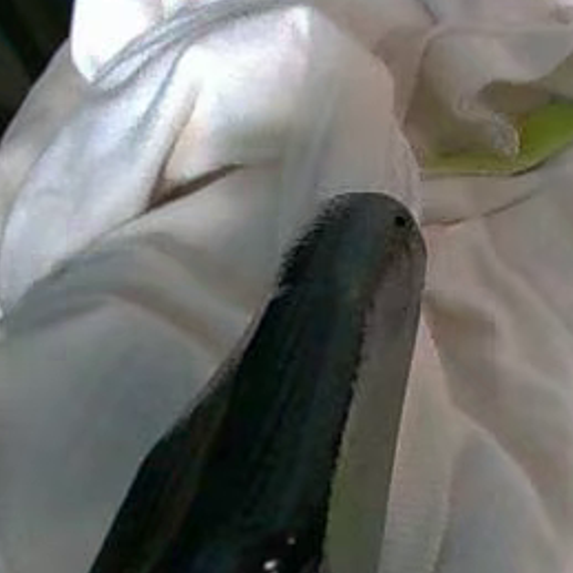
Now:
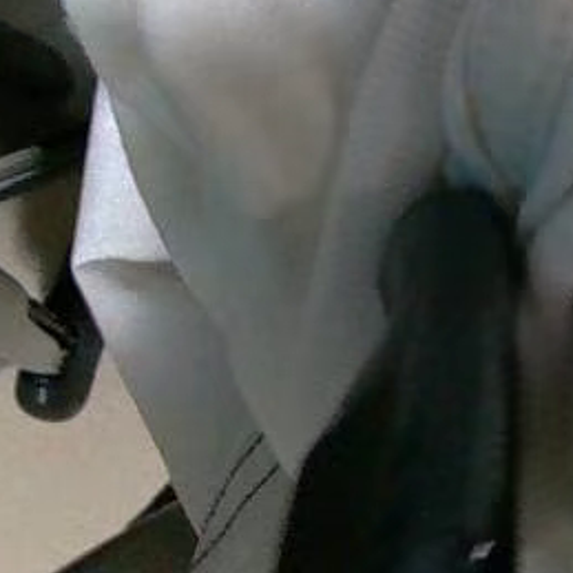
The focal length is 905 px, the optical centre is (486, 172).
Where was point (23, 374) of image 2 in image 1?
out of view
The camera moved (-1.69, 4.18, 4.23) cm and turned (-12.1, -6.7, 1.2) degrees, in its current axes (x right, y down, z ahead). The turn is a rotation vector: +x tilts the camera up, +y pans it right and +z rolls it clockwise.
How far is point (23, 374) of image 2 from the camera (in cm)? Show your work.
Same point in image 1: out of view, so can't triangulate
Depth by eye ≈ 73.8 cm
